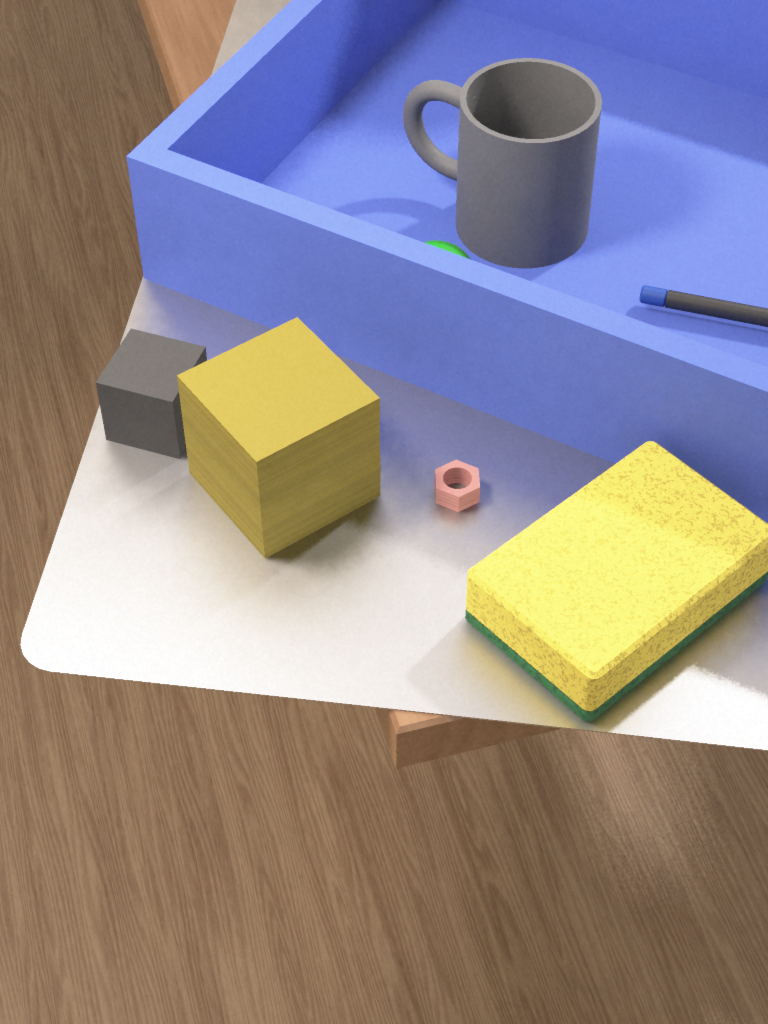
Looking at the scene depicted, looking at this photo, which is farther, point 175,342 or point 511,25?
point 511,25

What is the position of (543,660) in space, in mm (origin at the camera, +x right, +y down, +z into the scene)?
(63, 59, 694)

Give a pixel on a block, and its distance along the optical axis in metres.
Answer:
[281,435], 0.714 metres

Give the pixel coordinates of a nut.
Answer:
(461, 476)

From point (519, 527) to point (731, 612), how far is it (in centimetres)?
9.8

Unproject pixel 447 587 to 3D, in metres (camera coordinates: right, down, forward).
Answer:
(0.027, 0.032, 0.740)

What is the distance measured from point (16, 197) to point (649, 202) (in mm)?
1280

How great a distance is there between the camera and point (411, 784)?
150.8cm

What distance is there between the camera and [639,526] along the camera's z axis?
72.1 centimetres

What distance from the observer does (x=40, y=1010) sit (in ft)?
4.506

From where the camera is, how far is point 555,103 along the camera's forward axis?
0.868m

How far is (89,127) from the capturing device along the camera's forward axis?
6.953 ft

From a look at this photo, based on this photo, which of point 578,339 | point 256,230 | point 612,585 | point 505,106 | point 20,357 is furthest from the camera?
point 20,357

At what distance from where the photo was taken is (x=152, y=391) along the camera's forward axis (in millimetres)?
766

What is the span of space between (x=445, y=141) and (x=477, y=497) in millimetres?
256

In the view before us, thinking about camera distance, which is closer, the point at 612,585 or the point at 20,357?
the point at 612,585

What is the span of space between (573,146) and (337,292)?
0.132 meters

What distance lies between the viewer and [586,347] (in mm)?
746

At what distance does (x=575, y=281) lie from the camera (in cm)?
86.3
